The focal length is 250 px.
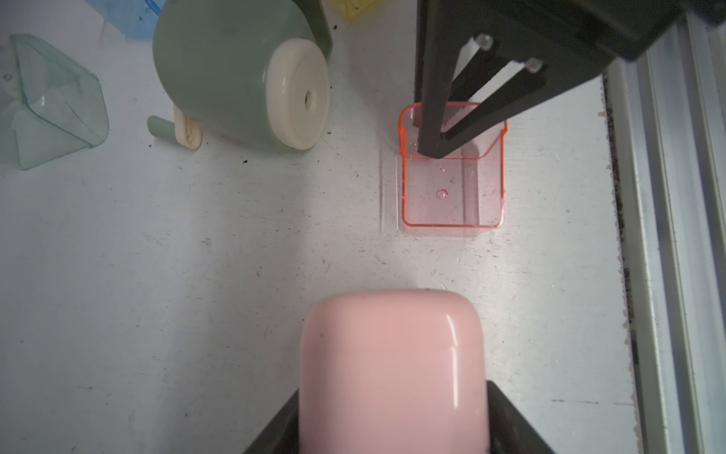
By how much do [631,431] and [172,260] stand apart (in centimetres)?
27.7

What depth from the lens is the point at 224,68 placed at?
4.62 inches

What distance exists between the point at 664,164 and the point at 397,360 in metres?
0.20

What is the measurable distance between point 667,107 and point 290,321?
0.865ft

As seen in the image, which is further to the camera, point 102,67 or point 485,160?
point 102,67

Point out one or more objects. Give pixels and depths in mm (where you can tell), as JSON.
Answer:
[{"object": "sage-green sharpener", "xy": [235, 70], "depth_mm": 117}, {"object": "clear orange-pink tray", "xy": [452, 197]}]

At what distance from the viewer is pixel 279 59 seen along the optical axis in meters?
0.12

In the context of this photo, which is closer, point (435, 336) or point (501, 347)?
point (435, 336)

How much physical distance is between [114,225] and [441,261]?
20.9 cm

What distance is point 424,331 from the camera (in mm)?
68

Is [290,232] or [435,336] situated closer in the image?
[435,336]

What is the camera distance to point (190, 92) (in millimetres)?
124

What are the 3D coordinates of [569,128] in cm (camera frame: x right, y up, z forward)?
(11.8, 7.0, 16.3)

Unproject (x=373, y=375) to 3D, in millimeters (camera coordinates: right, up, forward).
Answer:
(-3, -32, 65)

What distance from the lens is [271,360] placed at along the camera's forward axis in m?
0.14

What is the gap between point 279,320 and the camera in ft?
0.49

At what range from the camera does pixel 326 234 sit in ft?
0.51

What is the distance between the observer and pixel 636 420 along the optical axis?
0.442ft
